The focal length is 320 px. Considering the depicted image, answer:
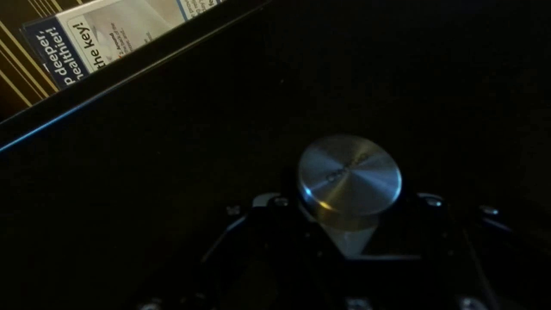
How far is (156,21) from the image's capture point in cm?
27.1

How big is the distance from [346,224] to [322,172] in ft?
0.08

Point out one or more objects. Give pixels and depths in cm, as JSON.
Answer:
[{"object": "lid", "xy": [349, 177], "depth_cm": 13.2}]

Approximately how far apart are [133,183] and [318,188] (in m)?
0.19

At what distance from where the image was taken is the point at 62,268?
277 mm

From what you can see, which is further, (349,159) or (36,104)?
(36,104)

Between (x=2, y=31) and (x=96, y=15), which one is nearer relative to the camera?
(x=96, y=15)

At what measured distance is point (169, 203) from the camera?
0.27m

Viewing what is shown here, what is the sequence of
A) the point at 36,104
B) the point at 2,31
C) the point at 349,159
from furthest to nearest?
1. the point at 2,31
2. the point at 36,104
3. the point at 349,159

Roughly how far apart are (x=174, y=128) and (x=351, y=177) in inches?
6.58

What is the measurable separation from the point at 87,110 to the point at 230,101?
10.5cm

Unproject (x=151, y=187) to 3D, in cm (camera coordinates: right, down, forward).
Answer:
(-10.6, 2.6, 26.6)

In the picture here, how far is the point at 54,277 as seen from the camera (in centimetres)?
27.8

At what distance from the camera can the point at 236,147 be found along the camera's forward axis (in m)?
0.27

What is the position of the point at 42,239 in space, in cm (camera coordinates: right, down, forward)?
(-19.6, 6.9, 26.5)

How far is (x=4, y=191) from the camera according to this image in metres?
0.24

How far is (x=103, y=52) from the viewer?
0.893 ft

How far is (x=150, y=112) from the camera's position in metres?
0.24
